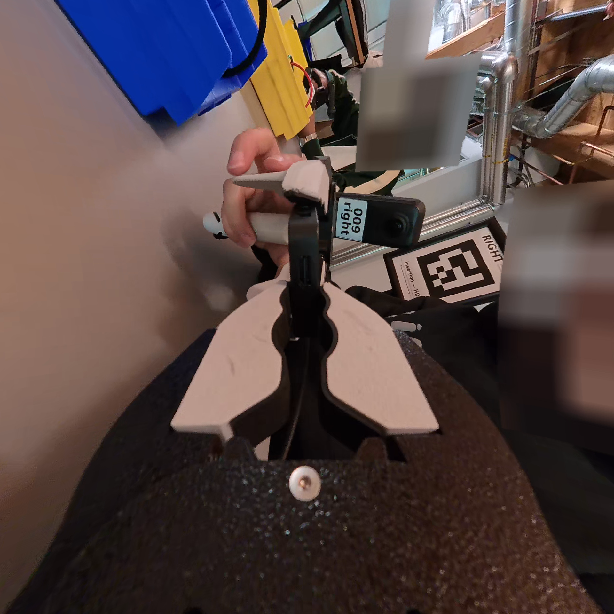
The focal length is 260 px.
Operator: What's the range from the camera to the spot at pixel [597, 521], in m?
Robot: 0.23 m
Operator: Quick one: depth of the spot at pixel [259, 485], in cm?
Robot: 5 cm
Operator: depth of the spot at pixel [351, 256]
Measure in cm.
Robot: 406 cm
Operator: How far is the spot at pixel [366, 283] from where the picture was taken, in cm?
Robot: 376 cm
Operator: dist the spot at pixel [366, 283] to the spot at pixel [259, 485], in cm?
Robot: 383 cm
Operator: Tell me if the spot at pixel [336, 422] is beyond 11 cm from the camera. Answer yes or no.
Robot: no
